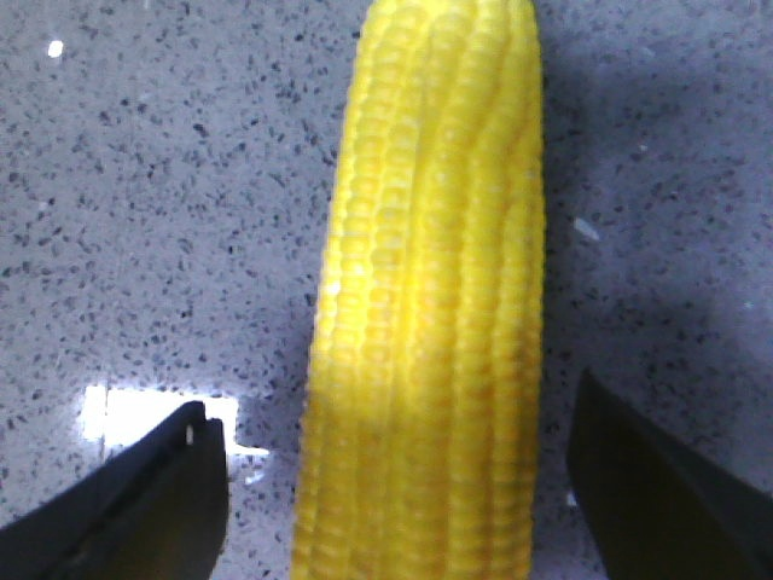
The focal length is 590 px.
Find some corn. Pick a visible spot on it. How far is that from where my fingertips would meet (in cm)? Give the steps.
Where the fingertips would meet: pixel (397, 439), depth ≈ 11.7 cm
Corn: pixel (419, 458), depth ≈ 11.3 cm
Ahead = object depth - fingertip depth = 11.3 - 11.7 = -0.4 cm
Right of the fingertips ≈ 0.4 cm
Down from the fingertips ≈ 0.3 cm
Distance = sqrt(ahead^2 + right^2 + down^2) = sqrt((-0.4)^2 + 0.4^2 + 0.3^2) = 0.6 cm
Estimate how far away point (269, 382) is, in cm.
16.1
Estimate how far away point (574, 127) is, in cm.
16.0
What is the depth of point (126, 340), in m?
0.16
